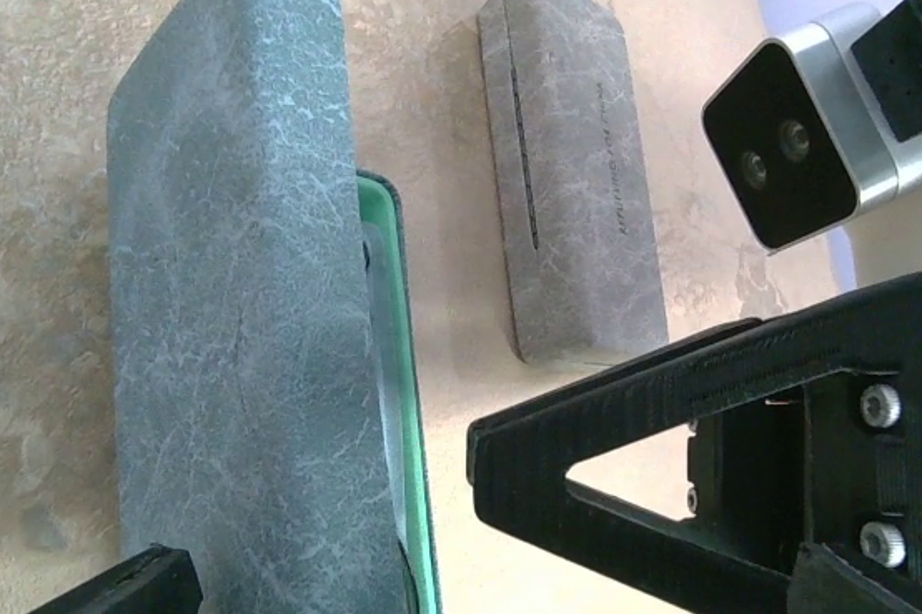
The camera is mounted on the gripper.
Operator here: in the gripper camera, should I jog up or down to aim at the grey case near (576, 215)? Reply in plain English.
In the picture, up.
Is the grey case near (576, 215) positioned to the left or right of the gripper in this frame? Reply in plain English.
It's right for the grey case near (576, 215).
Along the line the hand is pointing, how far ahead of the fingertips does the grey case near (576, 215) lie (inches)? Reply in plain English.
6.4 inches from the fingertips.
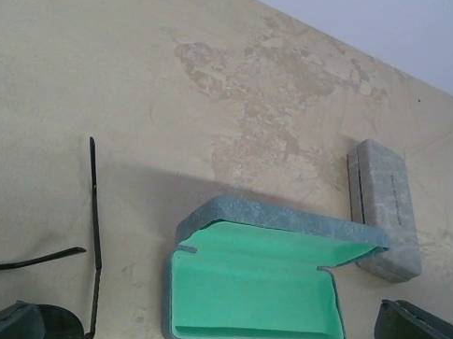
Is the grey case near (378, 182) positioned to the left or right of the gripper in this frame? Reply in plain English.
It's right for the grey case near (378, 182).
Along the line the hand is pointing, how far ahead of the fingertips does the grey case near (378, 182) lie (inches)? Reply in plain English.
11.8 inches from the fingertips.
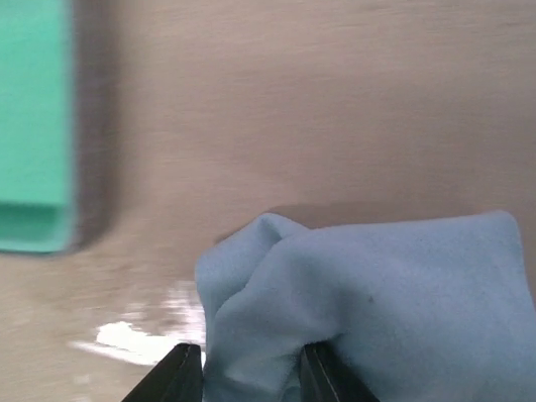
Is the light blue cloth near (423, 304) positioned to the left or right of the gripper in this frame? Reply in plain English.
It's right for the light blue cloth near (423, 304).
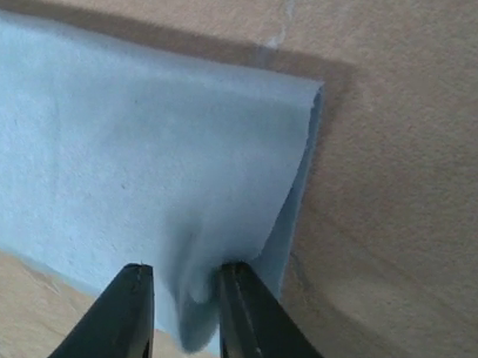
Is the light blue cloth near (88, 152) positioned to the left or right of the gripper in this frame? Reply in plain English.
It's left for the light blue cloth near (88, 152).
